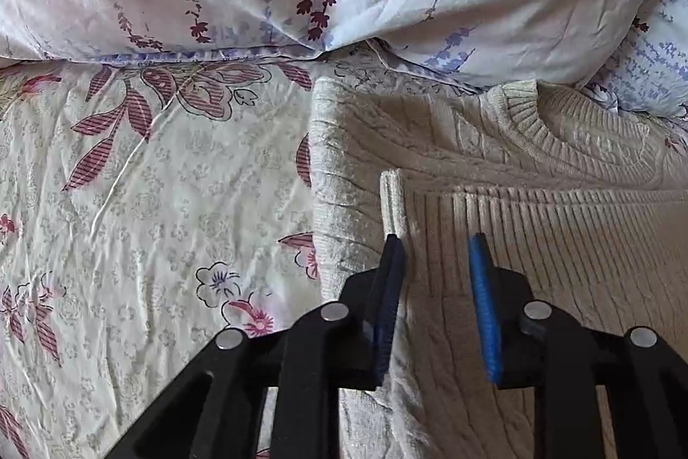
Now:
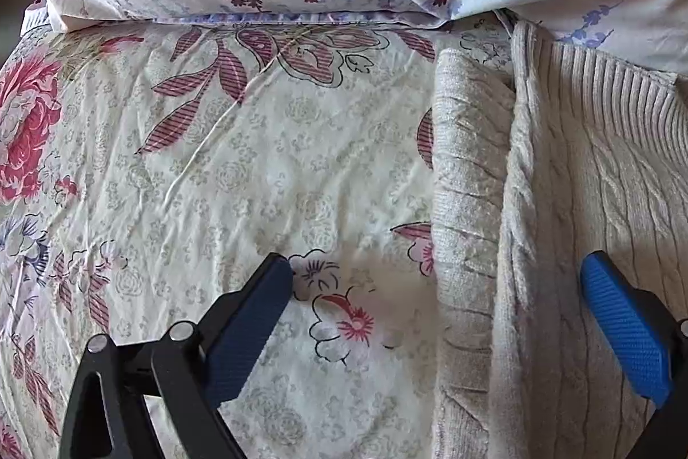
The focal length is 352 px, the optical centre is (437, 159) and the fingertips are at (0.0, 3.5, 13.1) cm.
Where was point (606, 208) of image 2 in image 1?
[475, 208]
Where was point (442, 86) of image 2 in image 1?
[316, 111]
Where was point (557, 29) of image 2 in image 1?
[423, 52]
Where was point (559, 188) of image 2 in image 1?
[425, 195]
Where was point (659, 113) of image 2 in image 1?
[526, 118]
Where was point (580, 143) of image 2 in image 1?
[445, 152]
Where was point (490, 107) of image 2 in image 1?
[356, 128]
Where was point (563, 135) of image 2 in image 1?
[427, 146]
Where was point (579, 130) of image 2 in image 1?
[443, 140]
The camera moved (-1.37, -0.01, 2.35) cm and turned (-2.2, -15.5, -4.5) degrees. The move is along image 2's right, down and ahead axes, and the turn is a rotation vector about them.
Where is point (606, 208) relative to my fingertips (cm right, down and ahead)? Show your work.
In image 1: (475, 208)
Lens distortion: too large to triangulate
Depth by eye: about 14.1 cm
Right of the camera: about 7.4 cm
Down from the camera: about 2.1 cm
Offset = (right, down, depth) - fingertips = (7.4, 2.1, 14.1) - (0.0, 3.5, 13.1) = (7.4, -1.4, 1.0) cm
Between the fingers? no
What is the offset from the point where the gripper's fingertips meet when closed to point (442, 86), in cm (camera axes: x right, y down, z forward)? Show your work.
In image 1: (316, 111)
Lens distortion: too large to triangulate
Depth by eye: about 13.8 cm
Right of the camera = (x - centre x) * depth / focal length = (442 - 437) * 13.8 / 352 = 0.2 cm
Down from the camera = (y - centre y) * depth / focal length = (86 - 159) * 13.8 / 352 = -2.9 cm
Offset = (right, down, depth) - fingertips = (0.2, -2.9, 13.8) - (0.0, 3.5, 13.1) = (0.2, -6.4, 0.7) cm
Between the fingers? no
